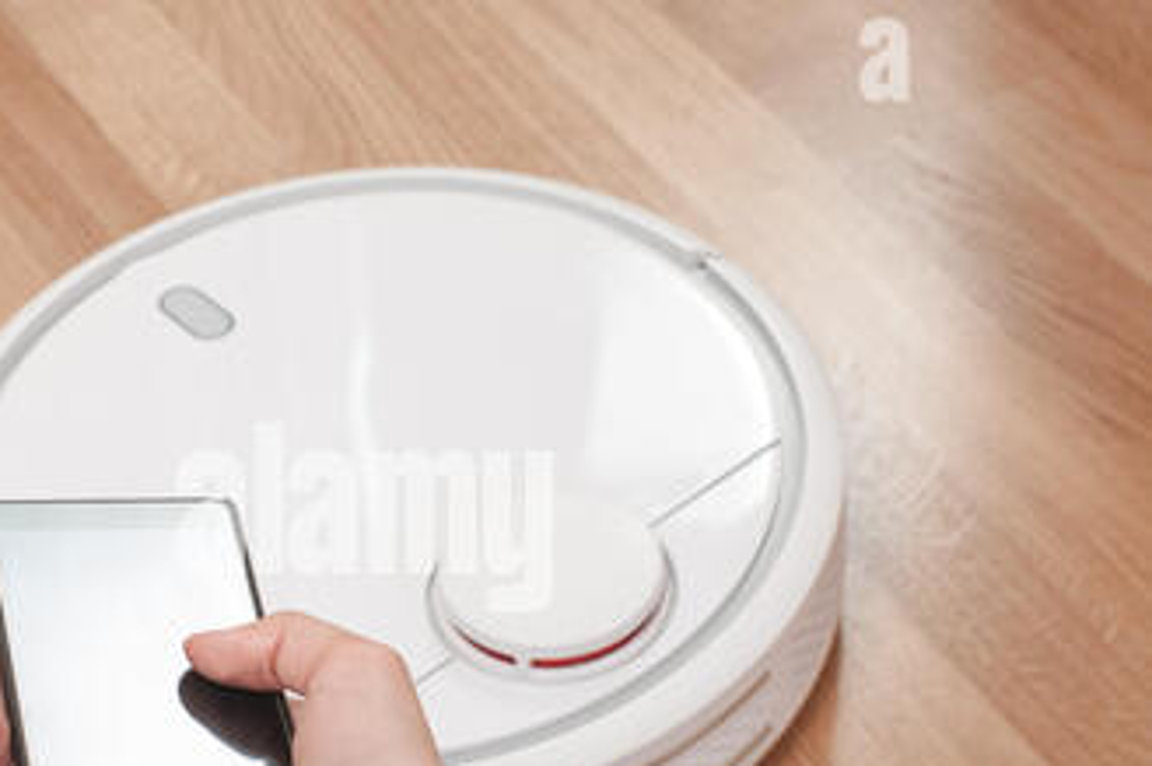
Range to the smartphone at <134, 690> in cm? Answer in a sentence.
Answer:
From the viewpoint of this photo, the smartphone at <134, 690> is 89.8 cm away.
Find the distance between the white robot vacuum cleaner at <435, 407> and the camera. Answer in cm. Answer in a sentence.
Answer:
The white robot vacuum cleaner at <435, 407> sits 105.7 cm from the camera.
The smartphone at <134, 690> is how far from the white robot vacuum cleaner at <435, 407> in cm? Answer in a sentence.
Answer:
From the white robot vacuum cleaner at <435, 407> to the smartphone at <134, 690> it is 20.8 cm.
